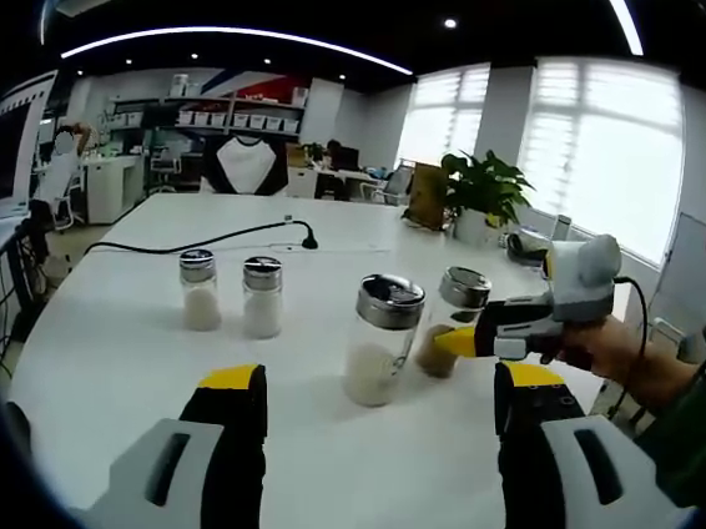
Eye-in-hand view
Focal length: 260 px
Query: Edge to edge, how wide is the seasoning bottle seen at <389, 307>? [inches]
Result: 1.9 in
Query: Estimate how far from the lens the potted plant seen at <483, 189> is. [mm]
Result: 880 mm
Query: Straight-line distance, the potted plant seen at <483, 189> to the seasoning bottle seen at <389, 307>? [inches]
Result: 32.5 in
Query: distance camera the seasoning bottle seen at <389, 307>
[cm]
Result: 18.5 cm
